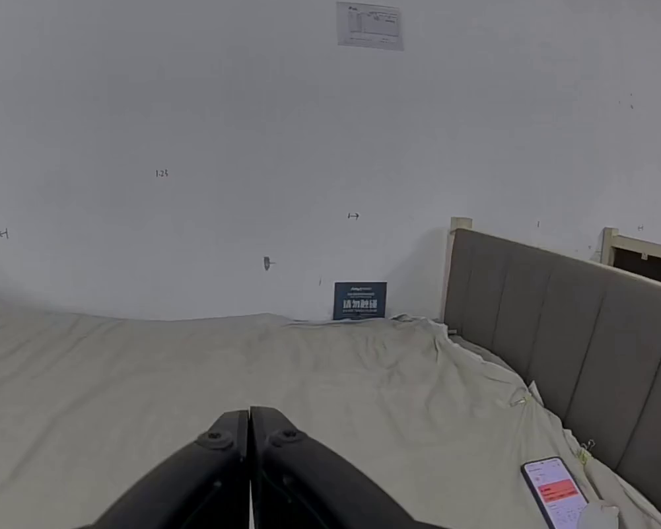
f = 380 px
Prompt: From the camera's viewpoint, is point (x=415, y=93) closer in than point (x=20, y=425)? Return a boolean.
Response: false

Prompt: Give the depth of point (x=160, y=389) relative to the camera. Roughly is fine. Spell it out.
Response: sixty-eight centimetres

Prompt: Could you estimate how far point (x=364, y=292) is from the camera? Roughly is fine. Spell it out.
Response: one hundred twenty-four centimetres

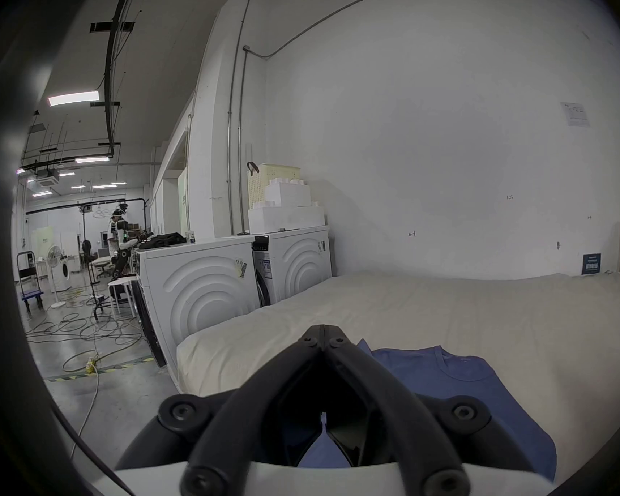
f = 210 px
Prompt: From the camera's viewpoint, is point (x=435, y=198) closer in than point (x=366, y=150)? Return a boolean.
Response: true

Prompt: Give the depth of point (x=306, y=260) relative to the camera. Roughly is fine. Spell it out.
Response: one hundred thirty-two centimetres

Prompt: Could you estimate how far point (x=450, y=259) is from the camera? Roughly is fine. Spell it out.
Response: one hundred five centimetres

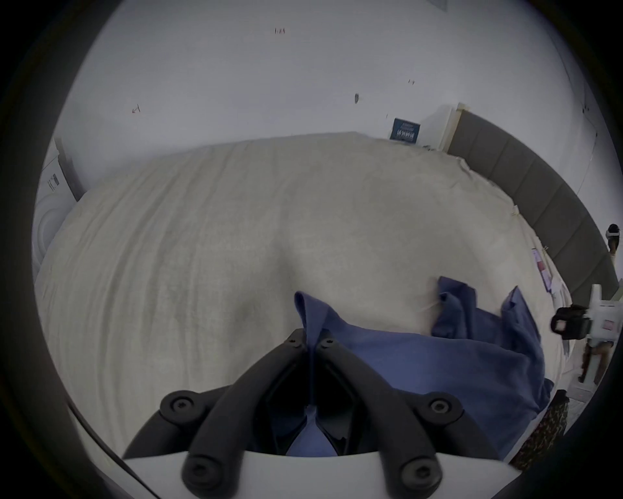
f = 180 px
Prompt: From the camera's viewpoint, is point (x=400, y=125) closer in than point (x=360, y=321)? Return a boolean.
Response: false

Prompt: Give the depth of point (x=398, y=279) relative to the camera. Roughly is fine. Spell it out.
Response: twenty-five centimetres

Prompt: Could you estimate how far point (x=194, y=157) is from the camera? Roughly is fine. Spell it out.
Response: fifty centimetres

